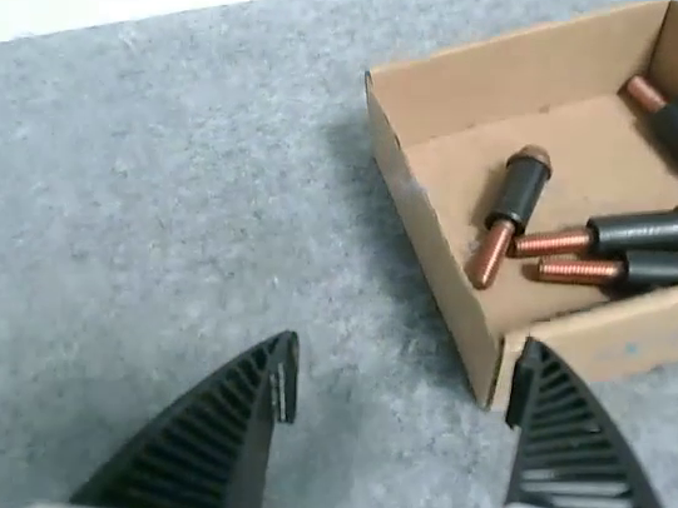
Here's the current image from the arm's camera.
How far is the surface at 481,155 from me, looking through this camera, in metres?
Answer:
Maybe 0.278 m.
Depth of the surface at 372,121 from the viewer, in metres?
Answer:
About 0.262 m from the camera.
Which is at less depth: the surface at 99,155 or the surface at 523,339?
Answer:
The surface at 523,339 sits closer.
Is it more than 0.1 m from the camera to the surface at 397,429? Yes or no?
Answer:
yes
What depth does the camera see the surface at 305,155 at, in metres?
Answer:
Looks like 0.296 m.
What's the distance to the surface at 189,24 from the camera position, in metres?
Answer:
Estimated at 0.397 m.
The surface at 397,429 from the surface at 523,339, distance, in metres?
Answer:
Roughly 0.060 m in a straight line.
